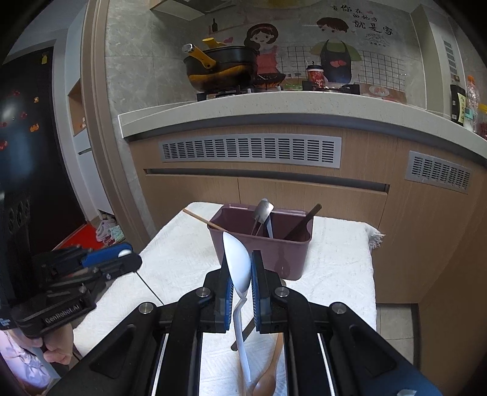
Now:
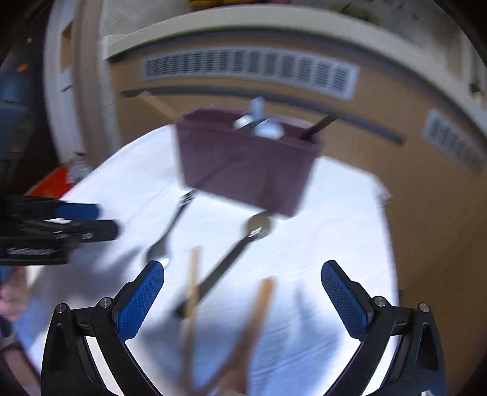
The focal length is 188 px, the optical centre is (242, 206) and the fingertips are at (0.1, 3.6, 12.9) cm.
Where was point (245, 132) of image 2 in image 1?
[260, 236]
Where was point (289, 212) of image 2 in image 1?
[296, 277]
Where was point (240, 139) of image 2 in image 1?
[256, 240]
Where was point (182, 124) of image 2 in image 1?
[212, 226]
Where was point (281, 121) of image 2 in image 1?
[283, 212]
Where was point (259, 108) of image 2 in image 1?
[267, 212]
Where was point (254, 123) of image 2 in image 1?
[264, 222]
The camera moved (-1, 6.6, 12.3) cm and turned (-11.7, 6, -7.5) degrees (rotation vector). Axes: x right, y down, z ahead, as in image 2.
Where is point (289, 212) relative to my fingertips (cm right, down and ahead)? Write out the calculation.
Same point in image 1: (296, 277)
Lens distortion: too large to triangulate
Depth ~ 23.6 cm
Right of the camera ~ 6.1 cm
Down from the camera ~ 0.7 cm
From the fingertips = (right, down, depth) - fingertips = (6.1, 0.7, 23.6) - (0.1, 3.6, 12.9) = (6.0, -2.9, 10.7) cm
Is that point where the fingertips would close? no
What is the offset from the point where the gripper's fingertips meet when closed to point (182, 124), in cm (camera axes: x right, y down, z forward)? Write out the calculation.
Same point in image 1: (212, 226)
Lens distortion: too large to triangulate
Depth ~ 20.3 cm
Right of the camera ~ -7.2 cm
Down from the camera ~ -9.9 cm
From the fingertips = (right, down, depth) - fingertips = (-7.2, -9.9, 20.3) - (0.1, 3.6, 12.9) = (-7.3, -13.5, 7.4) cm
Is that point where the fingertips would close? no
